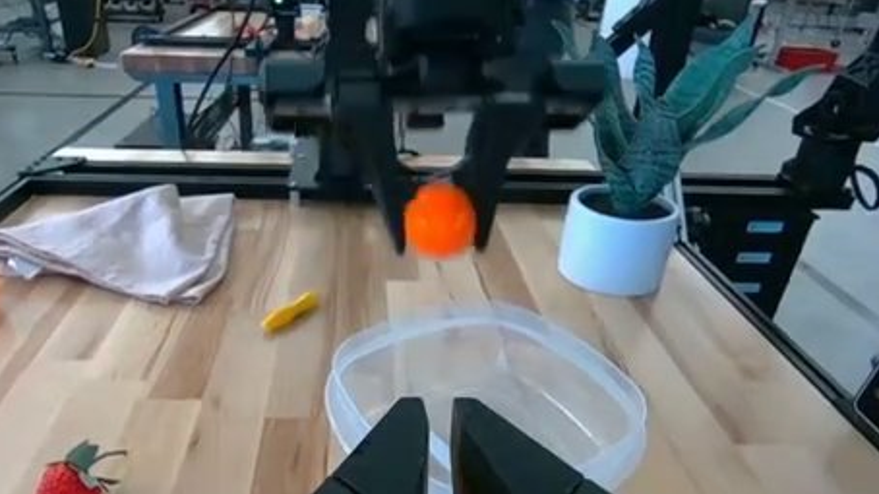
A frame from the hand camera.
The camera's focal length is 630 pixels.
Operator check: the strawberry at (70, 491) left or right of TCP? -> Pretty sure it's left.
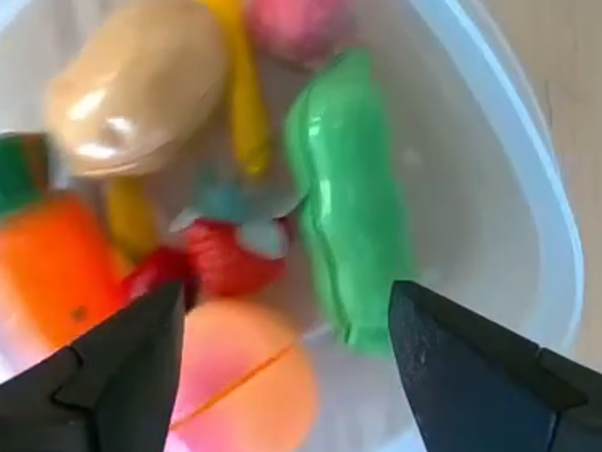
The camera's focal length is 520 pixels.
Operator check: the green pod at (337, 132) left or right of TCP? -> Pretty sure it's right.
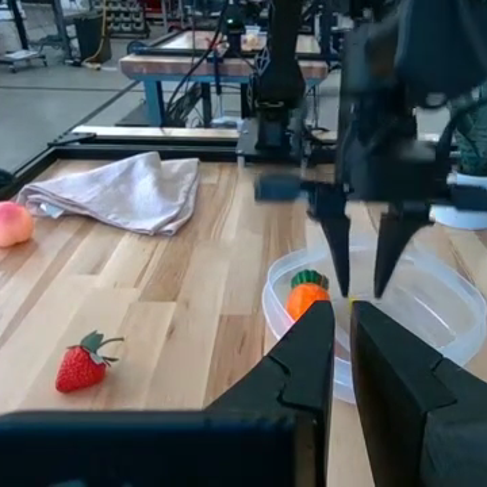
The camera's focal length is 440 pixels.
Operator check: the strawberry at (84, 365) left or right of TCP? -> Pretty sure it's left.
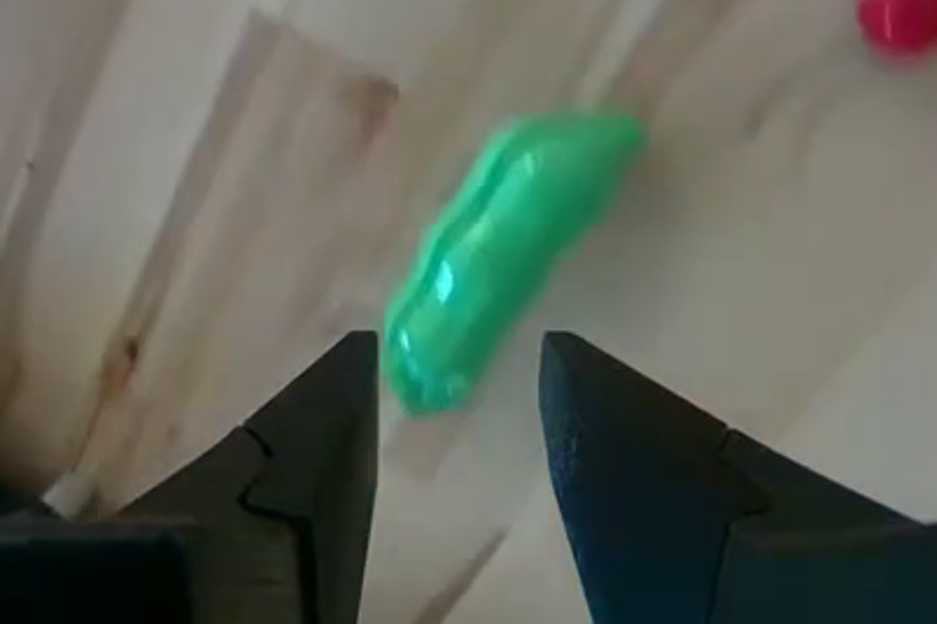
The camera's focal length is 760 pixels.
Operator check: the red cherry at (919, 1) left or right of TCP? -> Pretty sure it's right.
